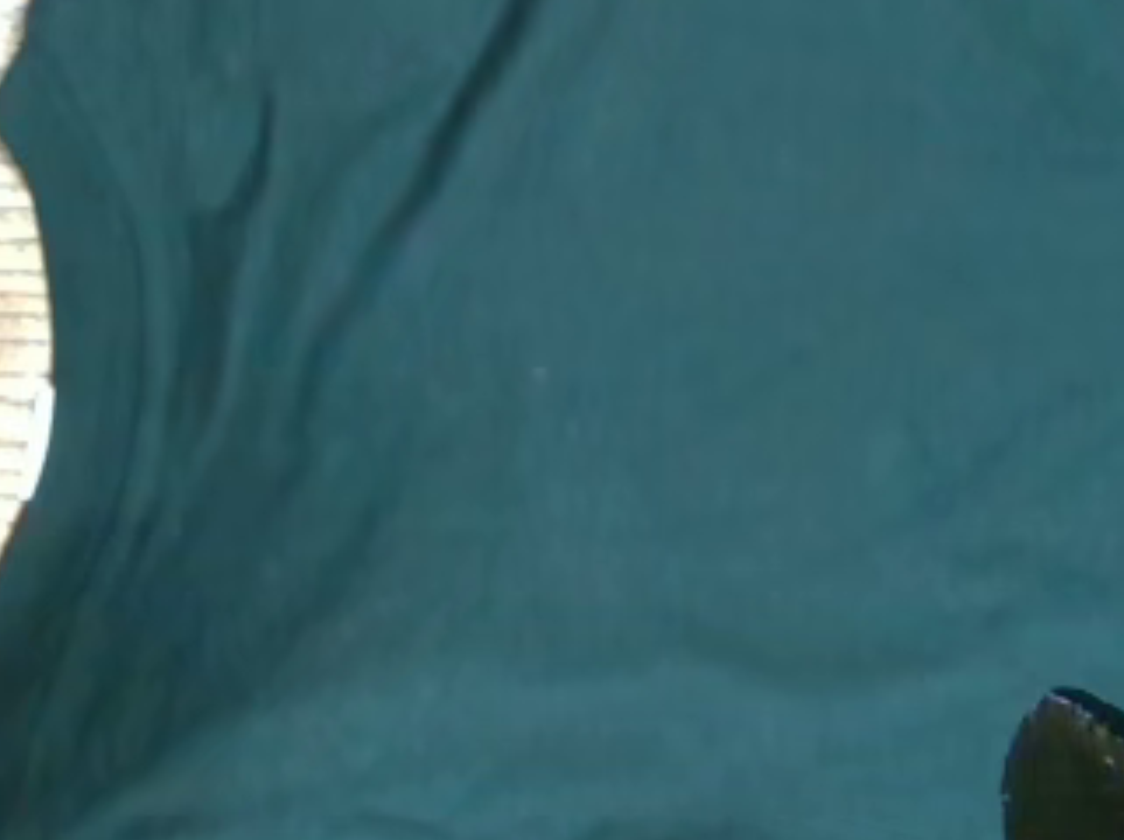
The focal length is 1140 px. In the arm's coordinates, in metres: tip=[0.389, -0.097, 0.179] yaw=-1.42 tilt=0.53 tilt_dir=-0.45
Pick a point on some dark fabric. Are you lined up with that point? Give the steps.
Dark fabric: at (807, 162)
Going straight down, the gripper lands at: (230, 452)
Error right in the image: about 0.157 m
Error up in the image: about 0.077 m
Image right, in the arm's axes = (cos(yaw), sin(yaw)) = (cos(-1.42), sin(-1.42)) = (0.150, -0.989)
Image up, in the arm's axes = (-sin(yaw), cos(yaw)) = (0.989, 0.150)
Move = error right * image right + error up * image up = 0.157 * (0.150, -0.989) + 0.077 * (0.989, 0.150) = (0.100, -0.144) m
Target = tip + move = (0.389, -0.097) + (0.100, -0.144) = (0.489, -0.241) m
Length of the move = sqrt(0.100^2 + (-0.144)^2) = 0.175 m
Lined up (within 0.02 m)? 0.175 >= 0.02, so no
